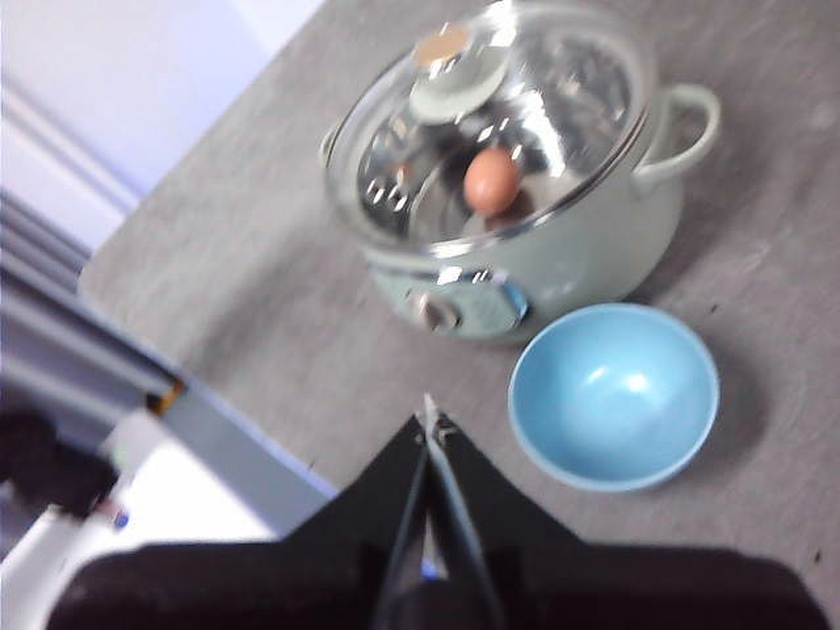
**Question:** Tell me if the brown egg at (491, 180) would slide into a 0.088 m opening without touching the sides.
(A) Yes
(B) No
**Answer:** (A)

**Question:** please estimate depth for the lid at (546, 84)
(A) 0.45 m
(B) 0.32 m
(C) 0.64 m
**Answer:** (A)

